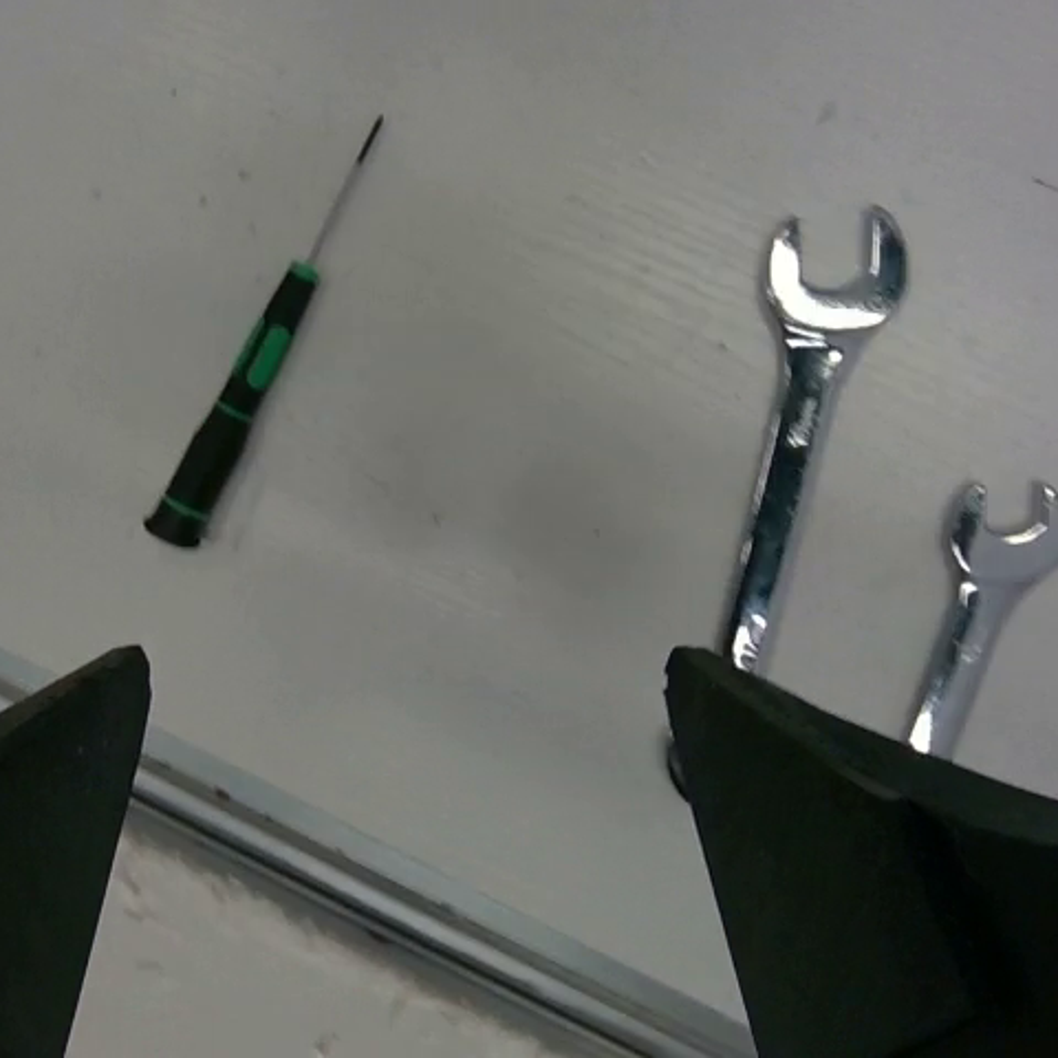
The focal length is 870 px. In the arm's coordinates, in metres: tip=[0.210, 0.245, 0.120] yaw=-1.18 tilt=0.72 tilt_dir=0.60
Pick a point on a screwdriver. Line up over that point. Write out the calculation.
Screwdriver: at (181, 512)
Where the gripper would land: (482, 549)
Offset right in the image ~ -0.093 m
Offset up in the image ~ 0.012 m
Image right, in the arm's axes = (cos(yaw), sin(yaw)) = (cos(-1.18), sin(-1.18)) = (0.381, -0.925)
Image up, in the arm's axes = (-sin(yaw), cos(yaw)) = (0.925, 0.381)
Move = offset right * image right + offset up * image up = -0.093 * (0.381, -0.925) + 0.012 * (0.925, 0.381) = (-0.024, 0.091) m
New position = tip + move = (0.210, 0.245) + (-0.024, 0.091) = (0.186, 0.336) m
Length of the move = sqrt((-0.024)**2 + 0.091**2) = 0.094 m
Lined up before the move (within 0.02 m)? 0.094 >= 0.02, so no
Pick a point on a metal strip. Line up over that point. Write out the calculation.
Metal strip: at (236, 814)
Where the gripper would land: (482, 549)
Offset right in the image ~ -0.089 m
Offset up in the image ~ -0.100 m
Image right, in the arm's axes = (cos(yaw), sin(yaw)) = (cos(-1.18), sin(-1.18)) = (0.381, -0.925)
Image up, in the arm's axes = (-sin(yaw), cos(yaw)) = (0.925, 0.381)
Move = offset right * image right + offset up * image up = -0.089 * (0.381, -0.925) + (-0.100) * (0.925, 0.381) = (-0.126, 0.044) m
New position = tip + move = (0.210, 0.245) + (-0.126, 0.044) = (0.084, 0.289) m
Length of the move = sqrt((-0.126)**2 + 0.044**2) = 0.133 m
Lined up before the move (within 0.02 m)? 0.133 >= 0.02, so no
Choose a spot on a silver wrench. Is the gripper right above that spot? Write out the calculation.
Silver wrench: at (825, 325)
Where the gripper would land: (482, 549)
Offset right in the image ~ 0.098 m
Offset up in the image ~ 0.068 m
Image right, in the arm's axes = (cos(yaw), sin(yaw)) = (cos(-1.18), sin(-1.18)) = (0.381, -0.925)
Image up, in the arm's axes = (-sin(yaw), cos(yaw)) = (0.925, 0.381)
Move = offset right * image right + offset up * image up = 0.098 * (0.381, -0.925) + 0.068 * (0.925, 0.381) = (0.100, -0.065) m
New position = tip + move = (0.210, 0.245) + (0.100, -0.065) = (0.310, 0.180) m
Length of the move = sqrt(0.100**2 + (-0.065)**2) = 0.119 m
Lined up (within 0.02 m)? 0.119 >= 0.02, so no
